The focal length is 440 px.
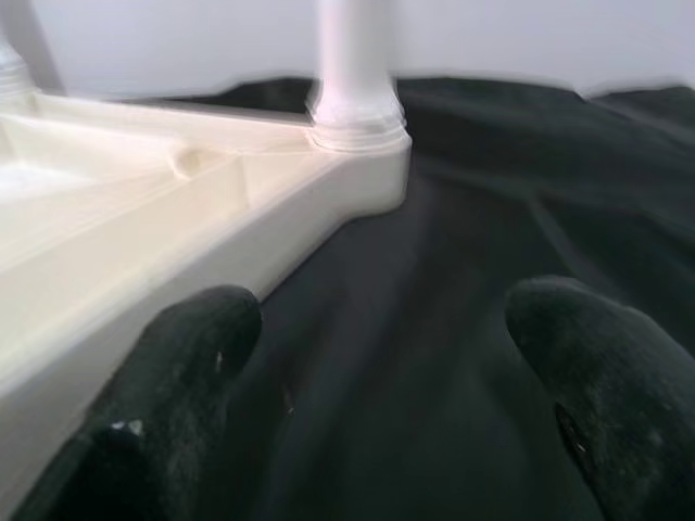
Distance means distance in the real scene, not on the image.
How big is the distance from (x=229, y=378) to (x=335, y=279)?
0.424ft

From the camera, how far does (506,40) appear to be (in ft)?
1.282

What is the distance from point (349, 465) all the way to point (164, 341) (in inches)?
3.02

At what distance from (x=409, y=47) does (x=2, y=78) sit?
359mm

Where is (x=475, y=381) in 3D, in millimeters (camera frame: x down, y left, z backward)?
(44, -44, -150)

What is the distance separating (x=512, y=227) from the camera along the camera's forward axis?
255mm

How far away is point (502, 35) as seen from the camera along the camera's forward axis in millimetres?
389

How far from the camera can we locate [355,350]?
0.546ft

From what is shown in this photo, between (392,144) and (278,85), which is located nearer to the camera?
(392,144)

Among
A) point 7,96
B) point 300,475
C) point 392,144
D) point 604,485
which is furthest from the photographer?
point 7,96

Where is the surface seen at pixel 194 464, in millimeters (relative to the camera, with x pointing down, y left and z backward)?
(32, 23, -67)

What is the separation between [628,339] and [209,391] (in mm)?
67

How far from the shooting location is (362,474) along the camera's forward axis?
12.1 centimetres

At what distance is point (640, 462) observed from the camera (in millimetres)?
61

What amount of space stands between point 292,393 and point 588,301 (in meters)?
0.099

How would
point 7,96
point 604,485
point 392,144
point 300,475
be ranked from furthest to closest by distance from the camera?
point 7,96
point 392,144
point 300,475
point 604,485

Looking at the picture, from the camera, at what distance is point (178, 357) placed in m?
0.068

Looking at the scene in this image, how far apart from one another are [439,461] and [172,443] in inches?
3.42

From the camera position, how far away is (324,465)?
124 mm

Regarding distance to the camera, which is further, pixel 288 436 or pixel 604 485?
pixel 288 436

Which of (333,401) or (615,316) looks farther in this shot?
(333,401)

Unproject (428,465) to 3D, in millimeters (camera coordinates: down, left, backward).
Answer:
(60, -23, -124)

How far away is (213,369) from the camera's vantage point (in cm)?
7.3
